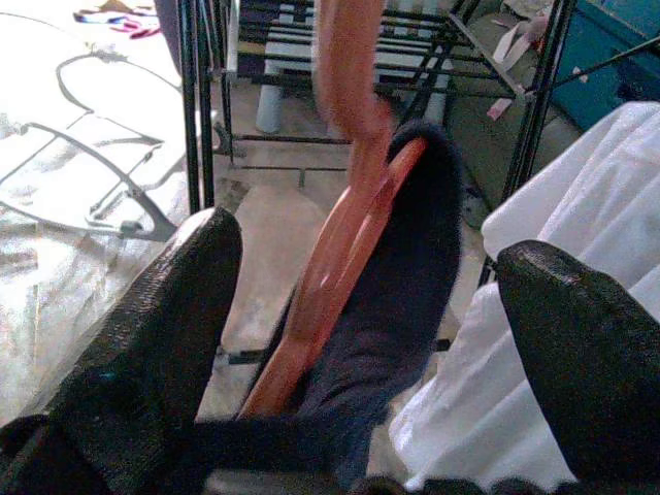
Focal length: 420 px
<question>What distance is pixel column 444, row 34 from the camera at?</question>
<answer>1009mm.</answer>
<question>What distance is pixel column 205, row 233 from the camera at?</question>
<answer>87mm.</answer>
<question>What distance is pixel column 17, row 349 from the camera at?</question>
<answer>829mm.</answer>
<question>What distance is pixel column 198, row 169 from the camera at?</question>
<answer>694mm.</answer>
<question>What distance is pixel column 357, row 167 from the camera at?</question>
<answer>110mm.</answer>
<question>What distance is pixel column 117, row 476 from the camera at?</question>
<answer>61mm.</answer>
